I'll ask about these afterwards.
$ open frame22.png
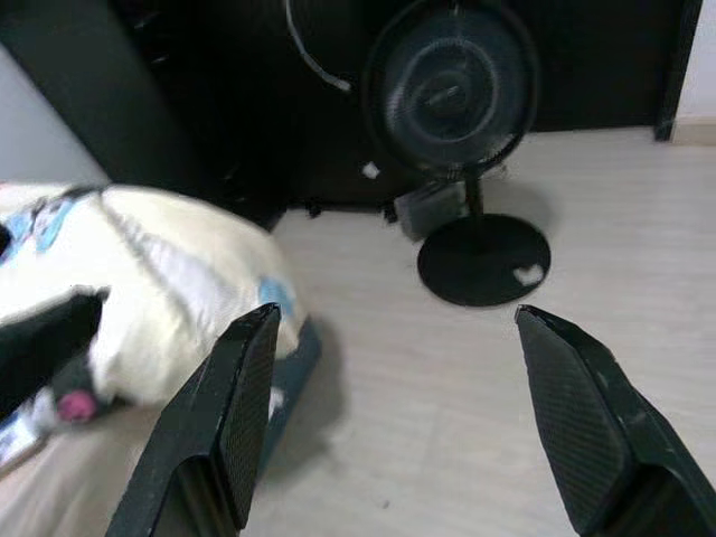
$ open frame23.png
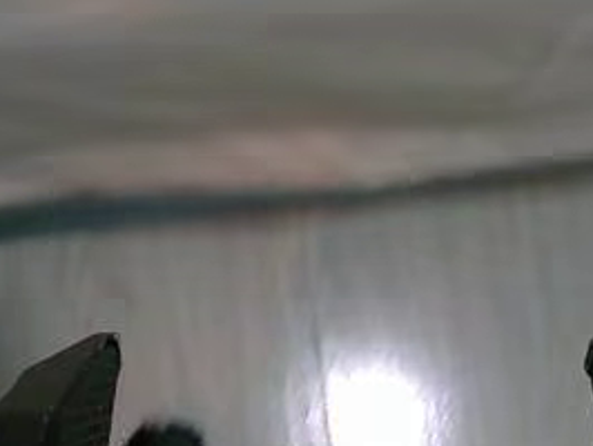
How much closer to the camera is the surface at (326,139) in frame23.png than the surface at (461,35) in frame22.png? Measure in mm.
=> 346 mm.
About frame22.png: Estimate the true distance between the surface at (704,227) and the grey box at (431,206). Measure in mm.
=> Approximately 622 mm.
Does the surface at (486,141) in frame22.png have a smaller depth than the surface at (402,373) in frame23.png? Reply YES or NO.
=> NO.
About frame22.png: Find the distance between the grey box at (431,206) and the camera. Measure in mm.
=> Approximately 1218 mm.
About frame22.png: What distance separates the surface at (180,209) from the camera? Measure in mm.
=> Approximately 753 mm.
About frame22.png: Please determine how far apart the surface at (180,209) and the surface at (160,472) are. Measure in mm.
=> Approximately 749 mm.
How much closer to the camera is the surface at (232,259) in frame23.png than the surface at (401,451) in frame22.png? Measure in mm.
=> 197 mm.
